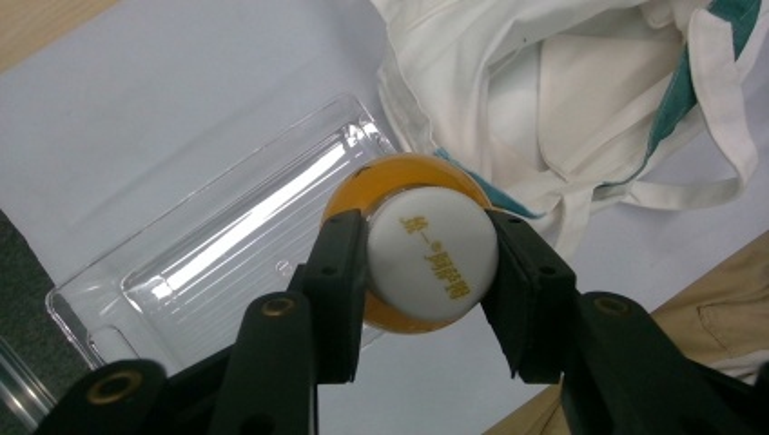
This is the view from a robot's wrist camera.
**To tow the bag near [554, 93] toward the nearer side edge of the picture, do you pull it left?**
No.

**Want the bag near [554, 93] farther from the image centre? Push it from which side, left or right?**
Left.

